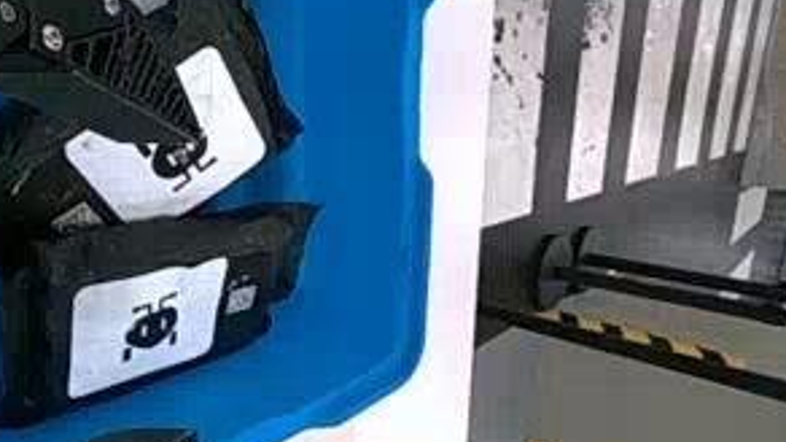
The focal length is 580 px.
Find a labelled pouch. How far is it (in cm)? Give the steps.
Position in the image: (138, 300)
Endpoints: (4, 340), (297, 271)
Apparent size = √((297 − 4)² + (340 − 271)²) = 301 px
Physical size ≈ 12.8 cm
Depth = focal length × physical size / apparent size = 580 × 12.8 / 301 = 24.7 cm
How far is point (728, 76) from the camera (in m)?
4.384
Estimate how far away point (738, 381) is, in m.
1.387
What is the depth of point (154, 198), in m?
0.227
